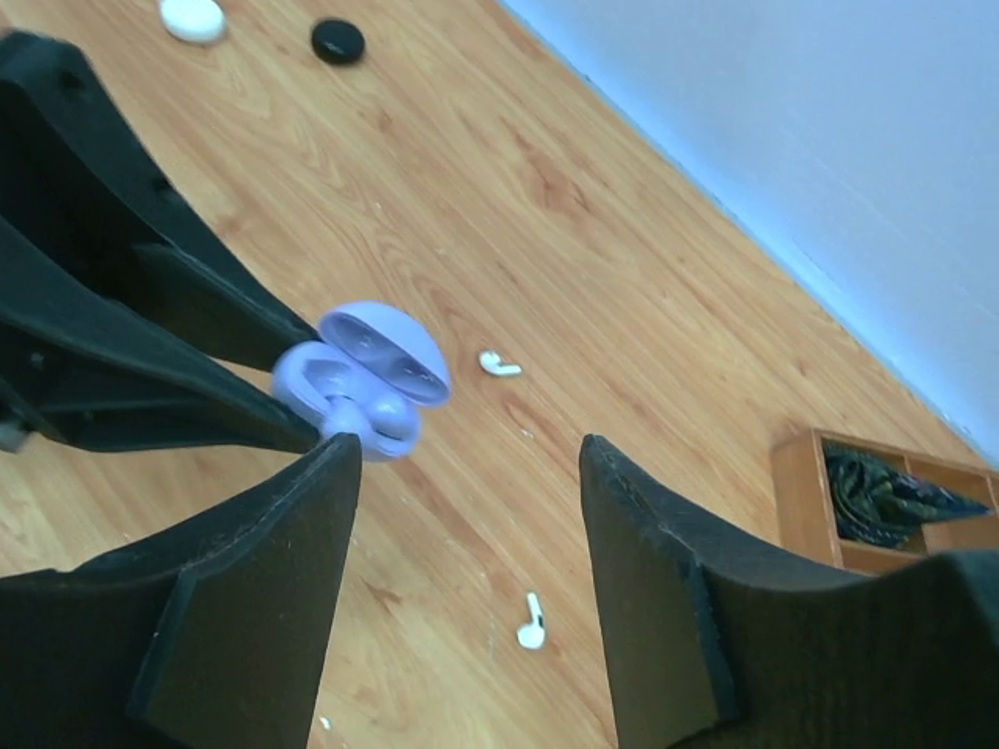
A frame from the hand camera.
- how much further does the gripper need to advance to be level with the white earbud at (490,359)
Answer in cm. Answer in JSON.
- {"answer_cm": 21.7}
